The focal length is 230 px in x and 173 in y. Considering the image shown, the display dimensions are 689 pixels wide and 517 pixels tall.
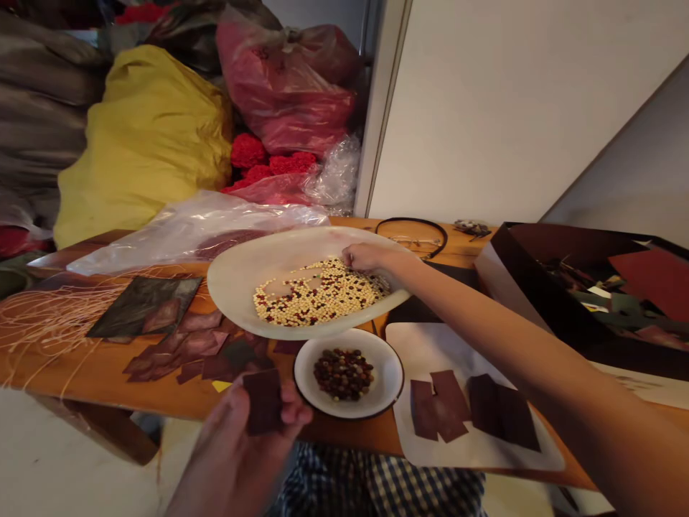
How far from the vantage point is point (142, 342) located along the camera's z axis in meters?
0.280

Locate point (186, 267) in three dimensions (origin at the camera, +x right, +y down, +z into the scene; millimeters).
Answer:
(-329, 24, 441)

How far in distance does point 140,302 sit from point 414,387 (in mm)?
430

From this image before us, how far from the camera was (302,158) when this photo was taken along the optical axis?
756 mm

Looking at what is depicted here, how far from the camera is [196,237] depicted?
528 millimetres

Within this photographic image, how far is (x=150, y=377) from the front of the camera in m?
0.241

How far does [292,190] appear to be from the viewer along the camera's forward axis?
78.2 centimetres

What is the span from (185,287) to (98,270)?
0.212 meters

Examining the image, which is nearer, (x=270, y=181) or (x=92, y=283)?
(x=92, y=283)

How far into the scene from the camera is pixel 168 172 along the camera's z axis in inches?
26.28

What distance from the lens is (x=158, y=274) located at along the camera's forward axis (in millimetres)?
410

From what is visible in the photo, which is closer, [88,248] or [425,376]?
[425,376]

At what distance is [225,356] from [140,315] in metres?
0.179

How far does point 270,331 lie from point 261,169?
2.539ft

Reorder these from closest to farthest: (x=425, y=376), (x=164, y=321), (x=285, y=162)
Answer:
(x=425, y=376), (x=164, y=321), (x=285, y=162)

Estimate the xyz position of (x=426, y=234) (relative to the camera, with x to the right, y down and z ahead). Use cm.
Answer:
(21.2, -8.1, 61.7)

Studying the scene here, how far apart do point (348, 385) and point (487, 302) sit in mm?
185

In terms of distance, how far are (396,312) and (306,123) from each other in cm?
75.9

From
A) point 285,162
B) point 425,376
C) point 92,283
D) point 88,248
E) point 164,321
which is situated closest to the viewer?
point 425,376

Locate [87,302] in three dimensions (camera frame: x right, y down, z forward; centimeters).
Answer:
(-42.7, 9.6, 33.6)

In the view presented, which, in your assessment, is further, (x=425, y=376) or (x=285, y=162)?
(x=285, y=162)

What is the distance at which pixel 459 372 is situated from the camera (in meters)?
0.270

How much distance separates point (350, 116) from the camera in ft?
2.332
